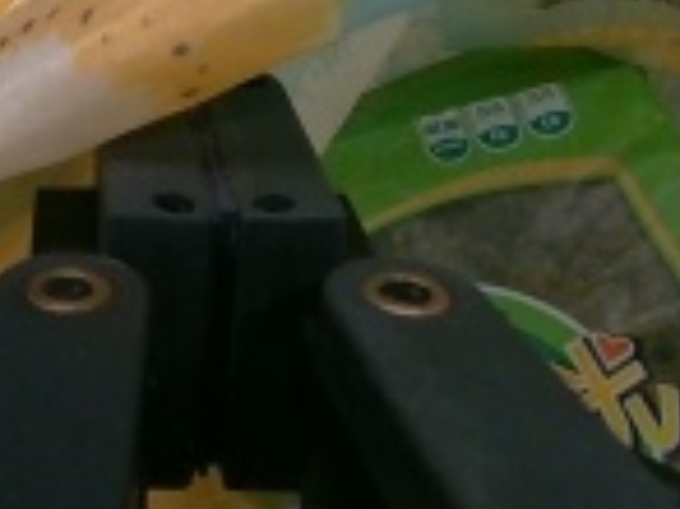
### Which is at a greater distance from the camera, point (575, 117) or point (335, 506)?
Point (575, 117).

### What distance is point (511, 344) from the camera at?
75 mm.

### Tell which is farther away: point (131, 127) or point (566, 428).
Point (131, 127).

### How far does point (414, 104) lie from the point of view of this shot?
190 mm.

